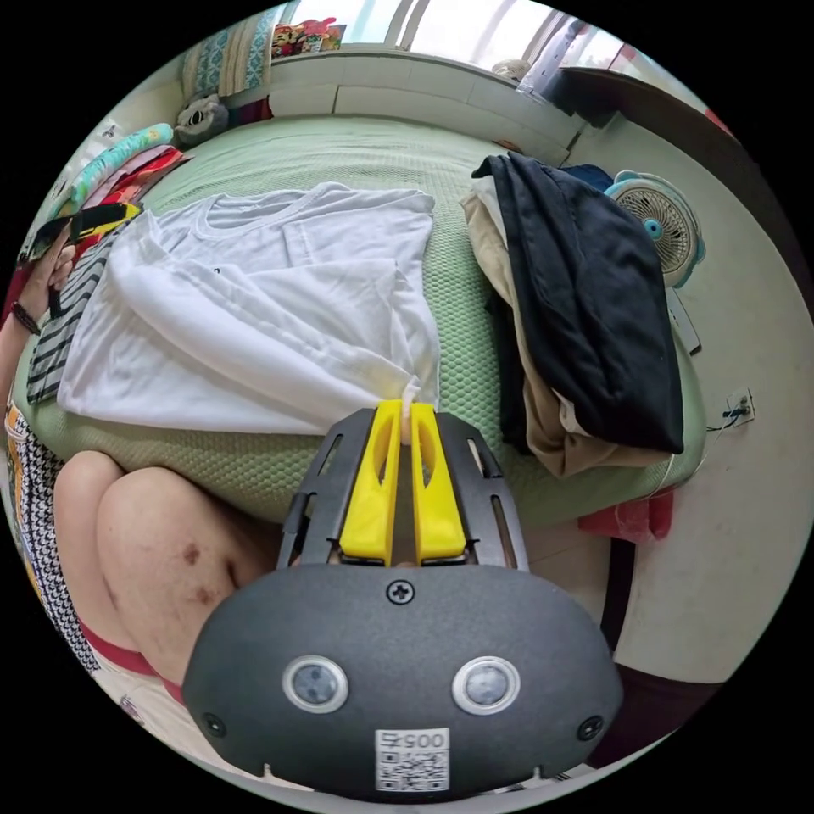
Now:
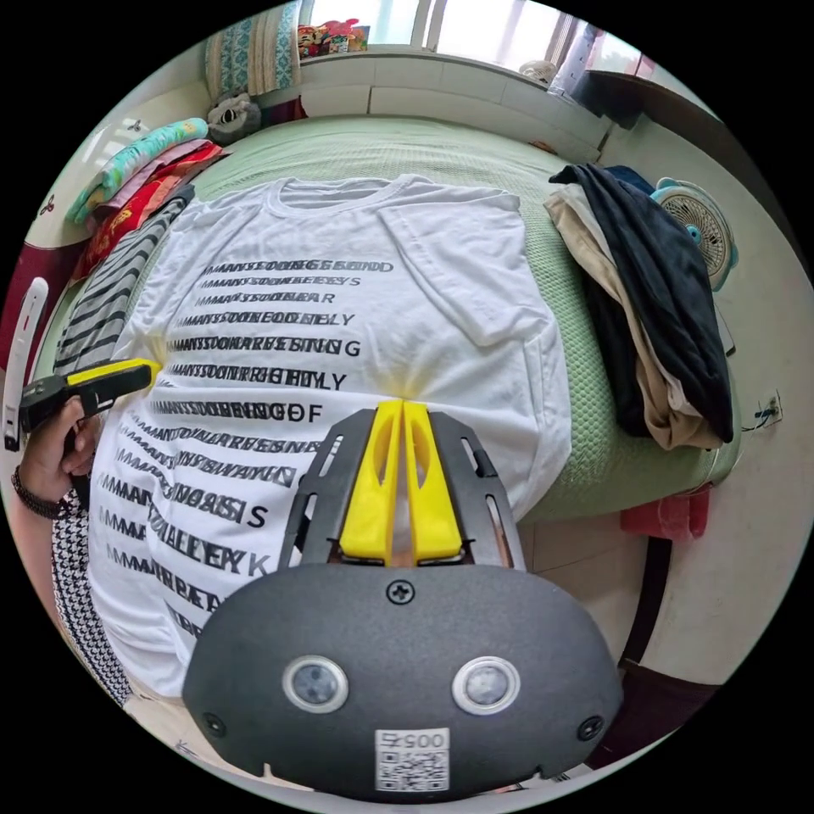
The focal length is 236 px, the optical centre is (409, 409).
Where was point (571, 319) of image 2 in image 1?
[465, 326]
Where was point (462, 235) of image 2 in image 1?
[358, 244]
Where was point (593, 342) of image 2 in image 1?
[491, 349]
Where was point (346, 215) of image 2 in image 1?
[254, 234]
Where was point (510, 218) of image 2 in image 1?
[416, 220]
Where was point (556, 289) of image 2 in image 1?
[455, 294]
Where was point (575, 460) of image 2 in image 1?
hidden
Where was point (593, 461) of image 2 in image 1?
hidden
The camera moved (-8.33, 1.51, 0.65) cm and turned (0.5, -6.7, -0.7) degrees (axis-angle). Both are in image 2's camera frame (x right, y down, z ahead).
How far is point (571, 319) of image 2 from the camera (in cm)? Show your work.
In image 1: (465, 326)
Lens distortion: too large to triangulate
Estimated depth ≈ 18.8 cm
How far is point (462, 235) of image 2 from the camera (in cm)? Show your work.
In image 1: (358, 244)
Lens distortion: too large to triangulate
Estimated depth ≈ 21.0 cm
